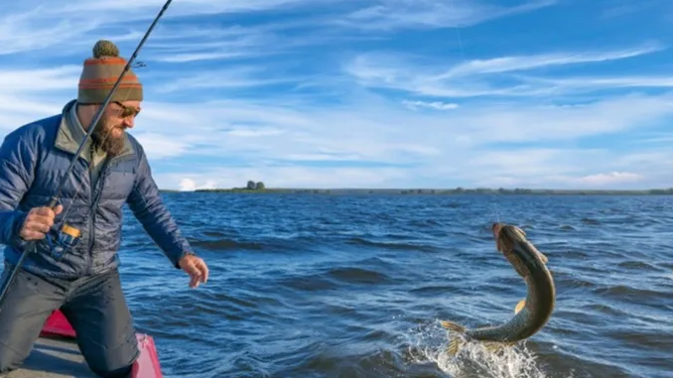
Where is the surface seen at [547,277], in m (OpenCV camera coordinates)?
(1.77, 0.74, 5.91)

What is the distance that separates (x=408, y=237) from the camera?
24.6m

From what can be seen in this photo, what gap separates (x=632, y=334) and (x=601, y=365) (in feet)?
5.70

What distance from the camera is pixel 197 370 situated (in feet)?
24.0

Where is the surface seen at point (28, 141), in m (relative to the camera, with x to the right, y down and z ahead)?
(-1.82, -0.28, 3.96)

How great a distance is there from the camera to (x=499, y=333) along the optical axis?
6.20m

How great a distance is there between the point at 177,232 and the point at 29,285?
1.06m

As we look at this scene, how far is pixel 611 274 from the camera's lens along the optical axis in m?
14.6

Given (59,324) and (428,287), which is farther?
(428,287)

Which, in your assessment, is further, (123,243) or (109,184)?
(123,243)

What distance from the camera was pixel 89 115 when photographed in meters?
4.10

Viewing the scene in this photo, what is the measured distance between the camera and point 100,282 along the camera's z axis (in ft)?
14.5

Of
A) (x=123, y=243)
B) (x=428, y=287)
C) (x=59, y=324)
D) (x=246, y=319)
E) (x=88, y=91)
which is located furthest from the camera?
(x=123, y=243)

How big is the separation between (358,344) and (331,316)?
6.03ft

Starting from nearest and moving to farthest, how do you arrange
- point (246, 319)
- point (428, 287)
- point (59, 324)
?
point (59, 324), point (246, 319), point (428, 287)

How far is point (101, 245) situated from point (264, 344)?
4437mm

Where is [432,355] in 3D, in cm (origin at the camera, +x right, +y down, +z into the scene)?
(109, 190, 795)

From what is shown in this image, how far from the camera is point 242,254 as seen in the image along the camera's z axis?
17662 millimetres

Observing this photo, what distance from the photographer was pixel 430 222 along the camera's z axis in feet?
116

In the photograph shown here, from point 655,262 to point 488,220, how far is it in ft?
73.8

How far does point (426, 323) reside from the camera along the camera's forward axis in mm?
9613

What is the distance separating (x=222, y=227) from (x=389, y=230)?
675 centimetres

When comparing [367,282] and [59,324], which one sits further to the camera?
[367,282]
